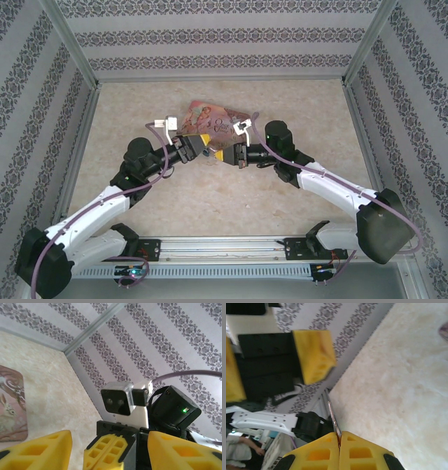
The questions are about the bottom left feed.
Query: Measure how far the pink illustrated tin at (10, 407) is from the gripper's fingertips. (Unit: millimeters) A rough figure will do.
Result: 260 mm
